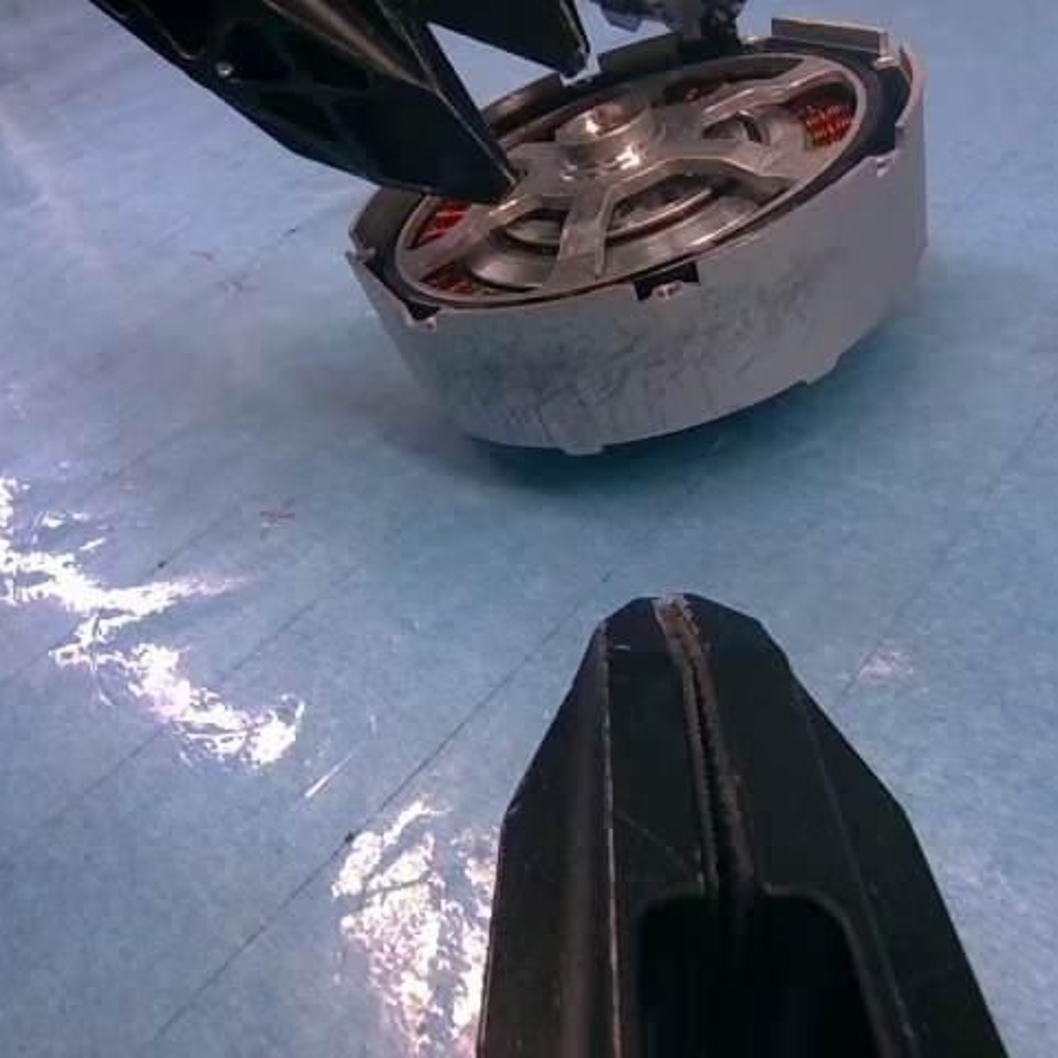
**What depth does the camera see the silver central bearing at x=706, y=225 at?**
About 12.8 cm

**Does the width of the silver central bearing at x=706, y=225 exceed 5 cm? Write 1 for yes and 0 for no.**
1

